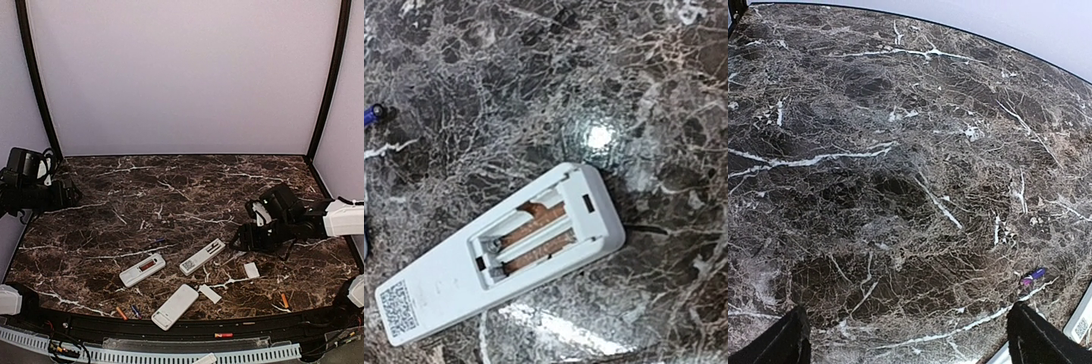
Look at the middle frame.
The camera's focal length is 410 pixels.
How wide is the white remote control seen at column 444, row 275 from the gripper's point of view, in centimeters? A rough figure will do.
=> about 4 cm
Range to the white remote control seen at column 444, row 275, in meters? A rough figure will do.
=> about 0.18 m
